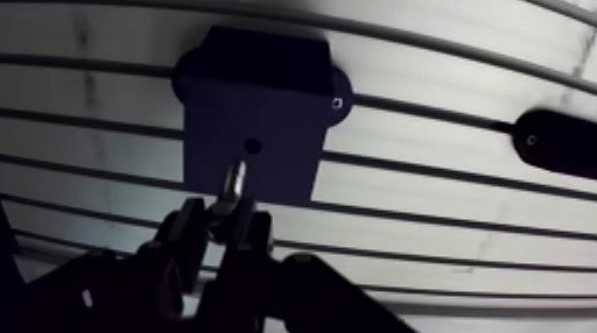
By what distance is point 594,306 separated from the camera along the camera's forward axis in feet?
1.51

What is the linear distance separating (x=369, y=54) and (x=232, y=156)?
0.11 metres

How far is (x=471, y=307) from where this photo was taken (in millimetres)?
448

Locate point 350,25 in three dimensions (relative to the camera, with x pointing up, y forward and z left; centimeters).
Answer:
(8.9, 27.1, -3.3)

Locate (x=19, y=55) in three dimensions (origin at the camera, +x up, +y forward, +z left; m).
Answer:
(0.085, 0.282, 0.211)

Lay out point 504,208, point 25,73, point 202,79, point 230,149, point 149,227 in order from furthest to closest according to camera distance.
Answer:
1. point 149,227
2. point 504,208
3. point 25,73
4. point 230,149
5. point 202,79

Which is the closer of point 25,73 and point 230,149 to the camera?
point 230,149

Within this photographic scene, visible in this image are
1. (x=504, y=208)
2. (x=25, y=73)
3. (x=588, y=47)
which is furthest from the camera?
(x=504, y=208)

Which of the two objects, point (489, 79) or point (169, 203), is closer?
point (489, 79)

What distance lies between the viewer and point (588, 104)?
0.29 m

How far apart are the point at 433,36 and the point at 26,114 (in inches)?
12.31

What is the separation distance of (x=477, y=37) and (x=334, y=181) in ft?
0.49

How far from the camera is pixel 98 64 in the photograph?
28.7cm

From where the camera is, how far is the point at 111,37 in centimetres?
27.0

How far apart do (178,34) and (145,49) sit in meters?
0.03

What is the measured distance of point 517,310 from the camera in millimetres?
453

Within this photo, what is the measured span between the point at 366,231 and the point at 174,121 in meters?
0.18

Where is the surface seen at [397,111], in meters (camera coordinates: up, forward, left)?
(0.038, 0.303, -0.068)

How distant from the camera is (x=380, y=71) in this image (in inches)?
11.16

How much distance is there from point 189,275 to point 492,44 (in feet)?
0.77

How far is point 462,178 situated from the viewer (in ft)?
1.11

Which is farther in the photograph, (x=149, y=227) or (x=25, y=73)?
(x=149, y=227)

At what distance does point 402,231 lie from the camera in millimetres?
373
